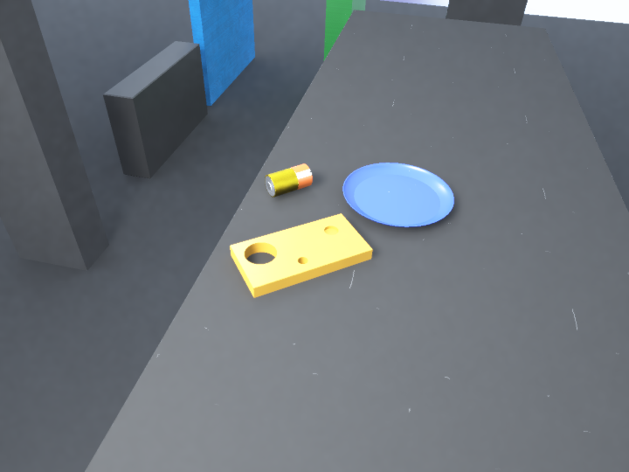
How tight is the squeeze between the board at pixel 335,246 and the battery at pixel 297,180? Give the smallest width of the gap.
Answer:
8.0 centimetres
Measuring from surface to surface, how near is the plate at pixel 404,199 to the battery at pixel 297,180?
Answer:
4.5 centimetres
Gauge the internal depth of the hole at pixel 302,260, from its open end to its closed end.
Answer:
1.0 centimetres
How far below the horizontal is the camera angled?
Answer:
40 degrees
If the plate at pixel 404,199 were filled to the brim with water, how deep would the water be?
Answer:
1.1 centimetres
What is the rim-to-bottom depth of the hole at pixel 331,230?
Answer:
0.5 centimetres
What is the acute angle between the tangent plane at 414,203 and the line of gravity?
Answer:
90 degrees
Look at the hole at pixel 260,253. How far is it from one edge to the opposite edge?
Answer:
3.9 centimetres
